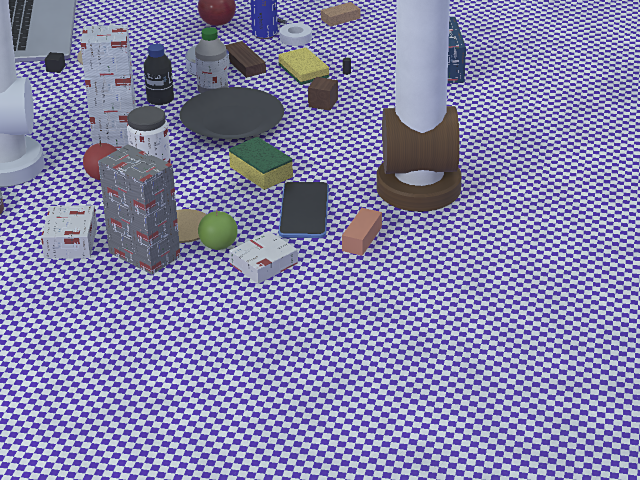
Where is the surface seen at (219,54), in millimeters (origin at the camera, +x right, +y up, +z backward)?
(-188, 347, -2697)

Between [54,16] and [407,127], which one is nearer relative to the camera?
[407,127]

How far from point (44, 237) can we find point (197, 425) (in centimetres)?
48.2

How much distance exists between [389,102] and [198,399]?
0.89 meters

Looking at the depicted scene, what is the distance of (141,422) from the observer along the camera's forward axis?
6.499 ft

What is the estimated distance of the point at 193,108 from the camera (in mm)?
2671

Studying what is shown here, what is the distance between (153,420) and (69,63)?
1090 millimetres

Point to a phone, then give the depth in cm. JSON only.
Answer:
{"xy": [304, 210], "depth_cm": 239.5}

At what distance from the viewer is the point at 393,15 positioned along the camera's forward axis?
3013 mm

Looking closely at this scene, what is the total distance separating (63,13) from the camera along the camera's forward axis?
3.02 m

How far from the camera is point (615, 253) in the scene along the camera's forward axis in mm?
2296

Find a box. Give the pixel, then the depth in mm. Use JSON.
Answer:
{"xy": [340, 14], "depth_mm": 2970}

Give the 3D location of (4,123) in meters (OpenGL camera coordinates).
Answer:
(-0.531, 0.196, -2.425)

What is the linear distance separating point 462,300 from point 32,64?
1114 mm

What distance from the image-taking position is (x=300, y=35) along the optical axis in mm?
2901

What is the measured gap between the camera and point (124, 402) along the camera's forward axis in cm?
201.6

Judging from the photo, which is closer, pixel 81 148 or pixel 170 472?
pixel 170 472

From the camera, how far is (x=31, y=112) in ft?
8.16

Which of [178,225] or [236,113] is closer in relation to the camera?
[178,225]
